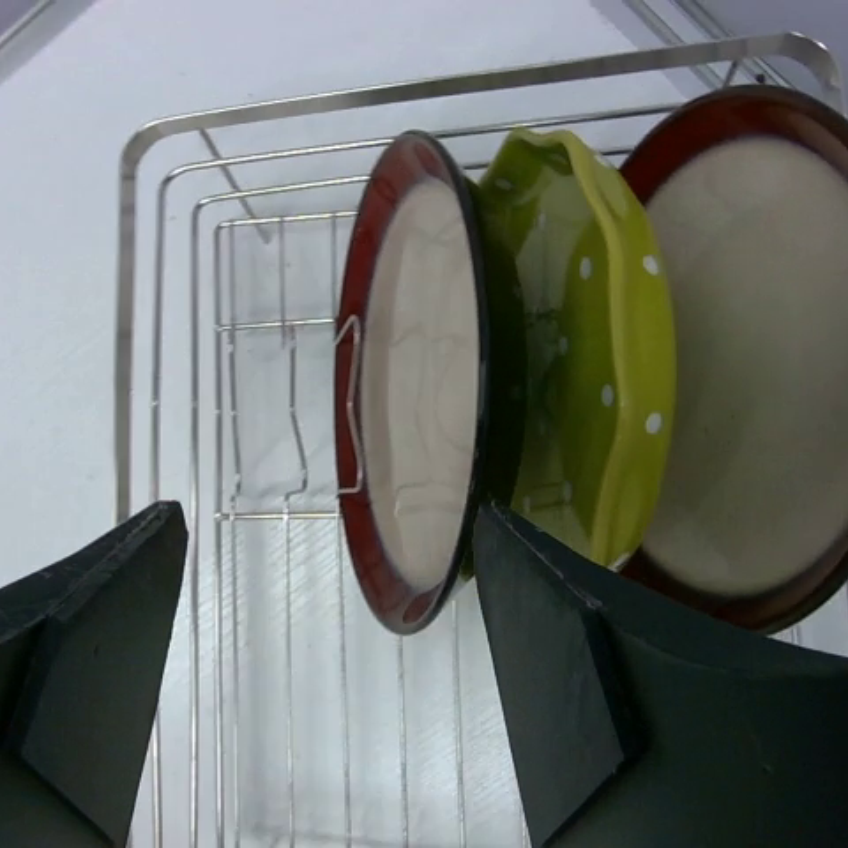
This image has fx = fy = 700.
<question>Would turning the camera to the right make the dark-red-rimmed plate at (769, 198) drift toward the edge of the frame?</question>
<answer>no</answer>
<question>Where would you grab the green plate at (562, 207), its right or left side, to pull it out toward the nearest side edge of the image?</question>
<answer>right</answer>
